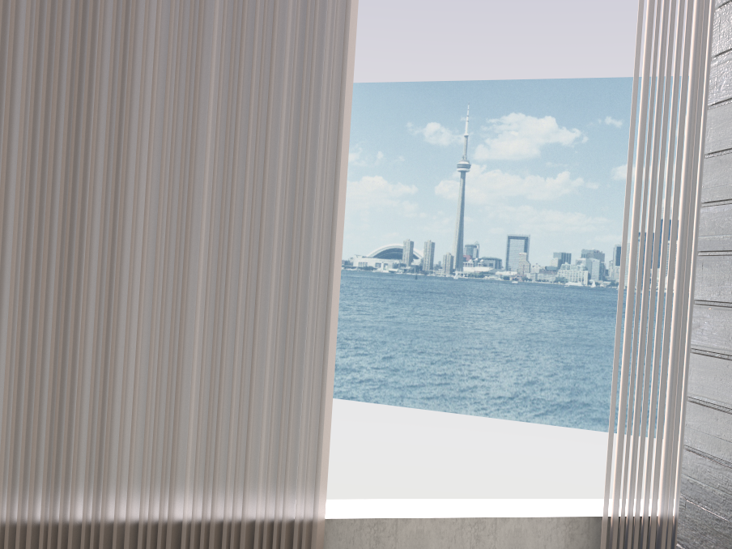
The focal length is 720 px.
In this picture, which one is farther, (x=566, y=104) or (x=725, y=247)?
(x=566, y=104)

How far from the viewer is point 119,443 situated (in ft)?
6.65

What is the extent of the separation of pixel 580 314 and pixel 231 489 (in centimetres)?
2938

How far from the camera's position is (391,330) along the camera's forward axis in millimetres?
32629

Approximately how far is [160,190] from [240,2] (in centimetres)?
59

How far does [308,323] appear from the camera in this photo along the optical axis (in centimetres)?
212

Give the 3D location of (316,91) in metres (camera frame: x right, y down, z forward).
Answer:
(-0.15, -0.54, 2.13)

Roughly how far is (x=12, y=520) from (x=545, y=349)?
2974cm

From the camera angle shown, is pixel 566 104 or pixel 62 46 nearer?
pixel 62 46

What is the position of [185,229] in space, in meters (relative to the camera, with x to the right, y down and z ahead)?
(-0.52, -0.13, 2.07)

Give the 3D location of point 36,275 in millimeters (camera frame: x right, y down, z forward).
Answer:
(-900, 4, 1981)

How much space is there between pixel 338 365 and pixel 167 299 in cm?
3166

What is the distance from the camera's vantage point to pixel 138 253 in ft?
6.72

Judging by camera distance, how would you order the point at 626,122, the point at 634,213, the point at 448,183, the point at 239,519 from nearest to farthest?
the point at 239,519 < the point at 634,213 < the point at 626,122 < the point at 448,183

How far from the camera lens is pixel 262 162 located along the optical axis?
2115 millimetres

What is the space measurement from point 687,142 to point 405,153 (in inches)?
1205

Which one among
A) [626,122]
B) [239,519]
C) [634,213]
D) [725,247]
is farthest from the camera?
[626,122]

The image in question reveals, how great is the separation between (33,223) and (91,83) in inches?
16.3

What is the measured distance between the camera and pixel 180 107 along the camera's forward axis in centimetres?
206

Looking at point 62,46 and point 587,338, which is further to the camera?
point 587,338

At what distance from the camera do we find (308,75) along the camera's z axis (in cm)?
213

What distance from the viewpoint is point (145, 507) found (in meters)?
2.04

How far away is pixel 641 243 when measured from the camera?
232 cm
